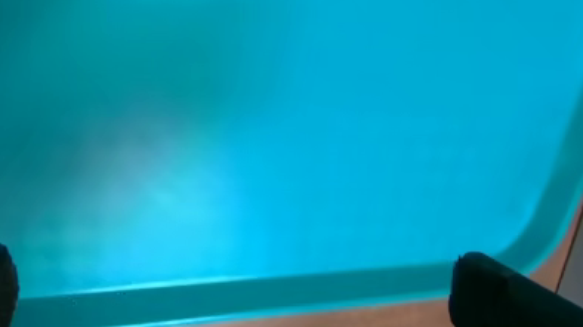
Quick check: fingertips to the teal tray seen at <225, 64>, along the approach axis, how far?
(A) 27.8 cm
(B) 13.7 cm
(B) 13.7 cm
